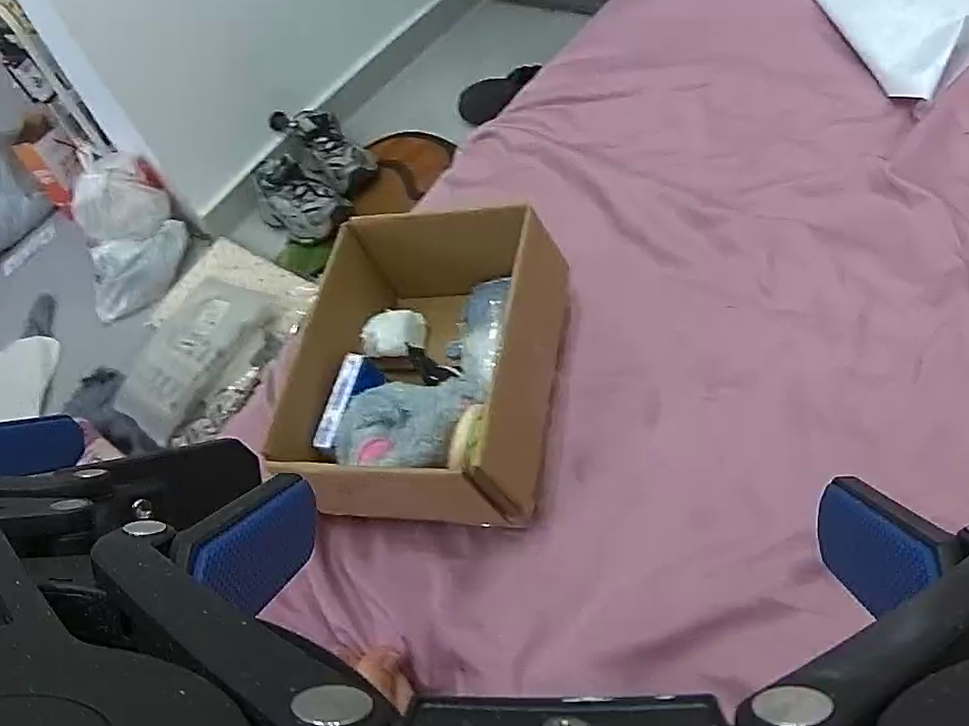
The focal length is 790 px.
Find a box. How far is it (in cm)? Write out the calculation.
Position in the image: (423, 260)
Edges: (299, 339), (553, 380)
Span in pixels = sqrt((553 - 299)^2 + (380 - 339)^2) = 257 px
Real span ≈ 17.9 cm
Distance from the camera = focal length * real span / span in pixels = 790 * 17.9 / 257 = 55.0 cm
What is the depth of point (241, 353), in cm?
123.6
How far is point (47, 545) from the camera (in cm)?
11.3
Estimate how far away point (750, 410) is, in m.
0.488
